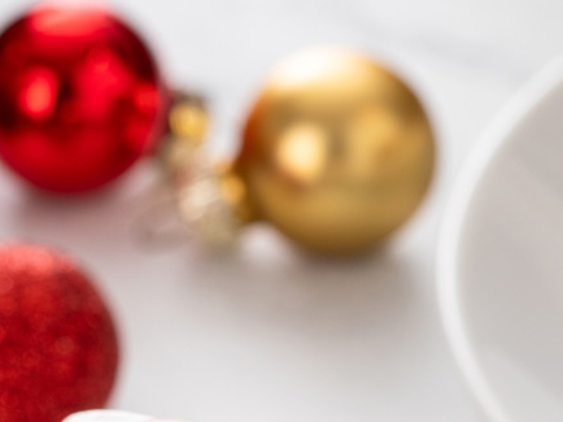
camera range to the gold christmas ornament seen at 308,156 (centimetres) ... 57.1
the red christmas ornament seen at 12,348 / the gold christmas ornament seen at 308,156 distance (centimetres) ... 7.1
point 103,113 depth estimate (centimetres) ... 58.2
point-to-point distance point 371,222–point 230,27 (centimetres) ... 7.8
